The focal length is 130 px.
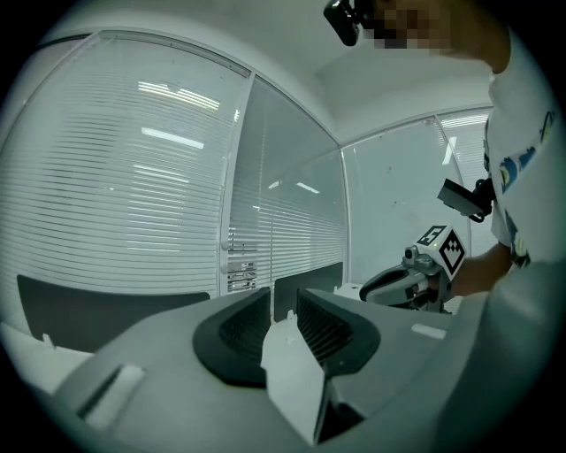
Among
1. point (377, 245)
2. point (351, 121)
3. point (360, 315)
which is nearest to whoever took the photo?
point (360, 315)

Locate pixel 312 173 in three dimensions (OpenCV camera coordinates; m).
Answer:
(0.232, -0.394, 0.994)

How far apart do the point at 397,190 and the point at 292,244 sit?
3.570 feet

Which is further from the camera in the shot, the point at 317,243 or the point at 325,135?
the point at 325,135

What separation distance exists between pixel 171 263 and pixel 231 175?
0.421 meters

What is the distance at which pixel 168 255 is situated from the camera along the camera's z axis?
368 millimetres

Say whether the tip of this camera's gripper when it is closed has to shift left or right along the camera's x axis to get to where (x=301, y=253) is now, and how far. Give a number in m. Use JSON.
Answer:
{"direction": "right", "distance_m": 0.107}

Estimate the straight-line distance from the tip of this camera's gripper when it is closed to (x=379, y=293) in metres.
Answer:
0.165

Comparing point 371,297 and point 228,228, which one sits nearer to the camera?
point 371,297

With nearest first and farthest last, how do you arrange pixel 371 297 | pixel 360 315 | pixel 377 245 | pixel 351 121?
pixel 360 315, pixel 371 297, pixel 377 245, pixel 351 121

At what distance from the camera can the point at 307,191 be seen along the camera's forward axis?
0.929 m

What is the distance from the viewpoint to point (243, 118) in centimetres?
61.2

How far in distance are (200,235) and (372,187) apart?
1.439 metres

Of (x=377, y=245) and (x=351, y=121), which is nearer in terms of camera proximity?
(x=377, y=245)

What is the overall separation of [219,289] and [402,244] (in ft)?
4.458

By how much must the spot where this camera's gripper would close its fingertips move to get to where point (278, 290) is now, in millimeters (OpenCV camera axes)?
(-31, 280, 520)

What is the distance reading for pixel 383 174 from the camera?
1072mm

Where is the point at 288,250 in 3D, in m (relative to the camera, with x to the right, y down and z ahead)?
(0.034, 0.154, 0.761)

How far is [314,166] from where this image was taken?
1024 mm

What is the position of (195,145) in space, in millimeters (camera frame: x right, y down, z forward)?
(-362, -328, 453)

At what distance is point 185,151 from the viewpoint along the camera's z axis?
0.424m

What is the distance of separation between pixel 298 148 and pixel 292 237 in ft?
2.162

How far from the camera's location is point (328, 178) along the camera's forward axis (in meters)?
1.165

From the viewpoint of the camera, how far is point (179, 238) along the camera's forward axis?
402mm

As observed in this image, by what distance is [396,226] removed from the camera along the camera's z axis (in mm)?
970

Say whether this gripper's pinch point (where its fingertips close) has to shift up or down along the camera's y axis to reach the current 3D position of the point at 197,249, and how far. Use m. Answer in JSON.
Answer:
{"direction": "down", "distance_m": 0.038}

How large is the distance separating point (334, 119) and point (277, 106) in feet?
3.654
